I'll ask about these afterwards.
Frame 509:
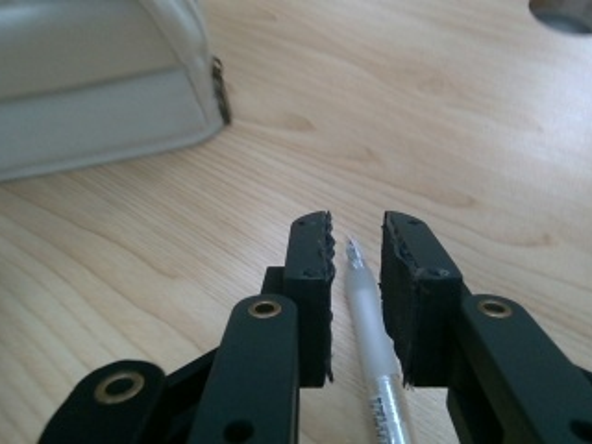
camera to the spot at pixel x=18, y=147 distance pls 17.3cm
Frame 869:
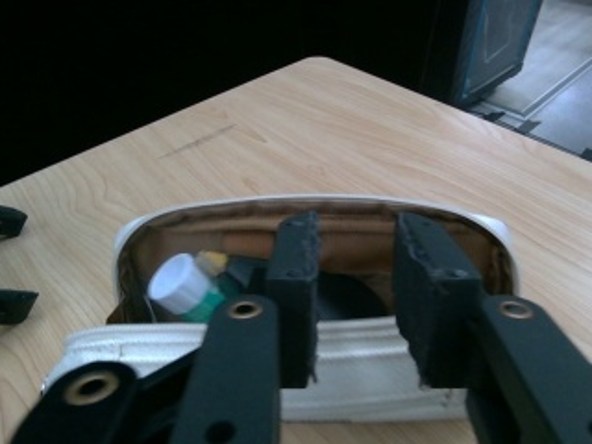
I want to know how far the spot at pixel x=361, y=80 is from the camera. 50.9cm
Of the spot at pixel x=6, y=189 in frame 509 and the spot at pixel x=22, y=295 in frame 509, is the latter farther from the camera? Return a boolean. False
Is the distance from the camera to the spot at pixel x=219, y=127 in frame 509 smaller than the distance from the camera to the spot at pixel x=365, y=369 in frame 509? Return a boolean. False
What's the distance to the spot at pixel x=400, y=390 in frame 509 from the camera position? 12.8cm
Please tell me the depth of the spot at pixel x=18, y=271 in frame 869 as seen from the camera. 32.2cm
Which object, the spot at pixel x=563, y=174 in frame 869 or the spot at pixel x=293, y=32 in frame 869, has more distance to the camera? The spot at pixel x=293, y=32 in frame 869
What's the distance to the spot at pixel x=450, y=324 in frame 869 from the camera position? 7.1cm
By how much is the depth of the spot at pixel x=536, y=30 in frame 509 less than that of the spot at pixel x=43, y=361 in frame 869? 4.2cm
